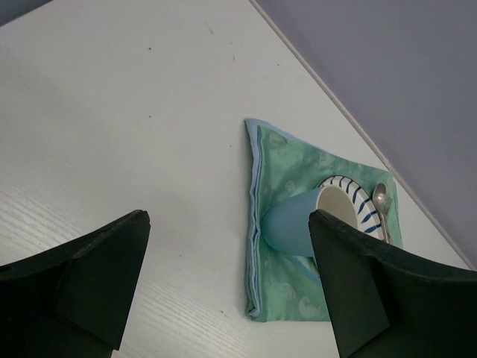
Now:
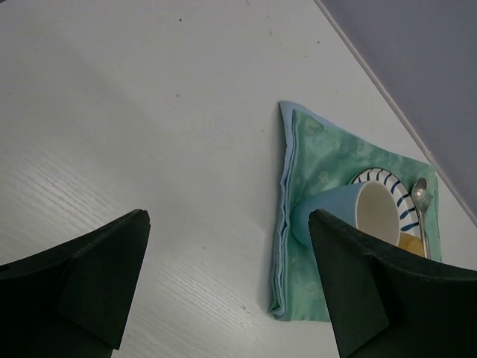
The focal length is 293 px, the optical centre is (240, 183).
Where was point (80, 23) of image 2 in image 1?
[55, 54]
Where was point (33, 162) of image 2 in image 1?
[12, 182]
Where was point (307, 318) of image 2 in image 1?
[282, 318]
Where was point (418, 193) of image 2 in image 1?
[379, 197]
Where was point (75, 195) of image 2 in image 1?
[55, 212]
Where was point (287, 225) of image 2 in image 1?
[258, 231]
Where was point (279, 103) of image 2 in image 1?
[245, 120]
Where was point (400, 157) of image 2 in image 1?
[360, 165]
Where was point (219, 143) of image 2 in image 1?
[190, 158]
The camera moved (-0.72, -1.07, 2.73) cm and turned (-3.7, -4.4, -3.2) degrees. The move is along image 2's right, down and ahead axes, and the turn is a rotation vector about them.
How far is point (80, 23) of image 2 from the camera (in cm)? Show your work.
In image 1: (55, 54)
Lens distortion: small
Corrected for the turn = (55, 54) rotated by (3.7, 4.4, 3.2) degrees = (88, 27)
Disparity in x = 88 − 80 = 8 px, too small to triangulate
Depth ≈ 27.0 cm
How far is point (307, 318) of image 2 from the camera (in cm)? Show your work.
In image 1: (282, 318)
Lens distortion: small
Corrected for the turn = (282, 318) rotated by (3.7, 4.4, 3.2) degrees = (297, 300)
Disparity in y = 300 − 318 = -18 px
Pixels from centre = 300 − 183 = 117 px
Depth = (focal length × move down − pixels from centre × move ahead) / disparity = (293 × (-1.07) − 117 × 2.73) / (-18) = (-313.51 − 319.41) / (-18) = -632.92 / (-18) = 35.2 cm
